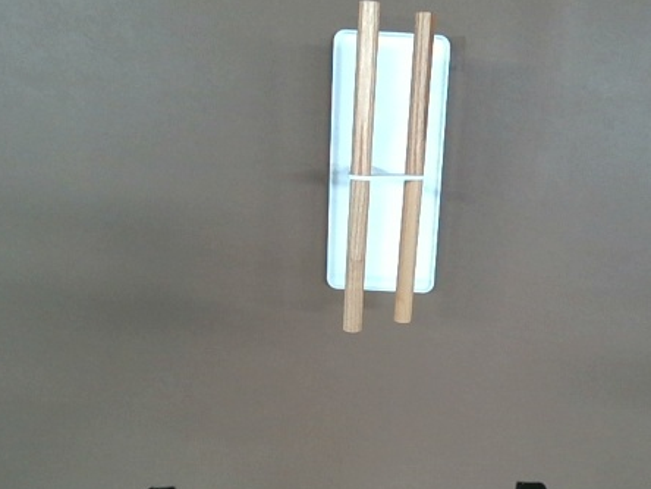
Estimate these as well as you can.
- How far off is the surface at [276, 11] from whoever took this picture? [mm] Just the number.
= 532
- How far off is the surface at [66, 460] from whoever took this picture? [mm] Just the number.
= 630
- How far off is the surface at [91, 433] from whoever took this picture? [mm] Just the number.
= 622
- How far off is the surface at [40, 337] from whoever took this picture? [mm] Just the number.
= 608
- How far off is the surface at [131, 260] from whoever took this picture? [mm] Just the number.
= 585
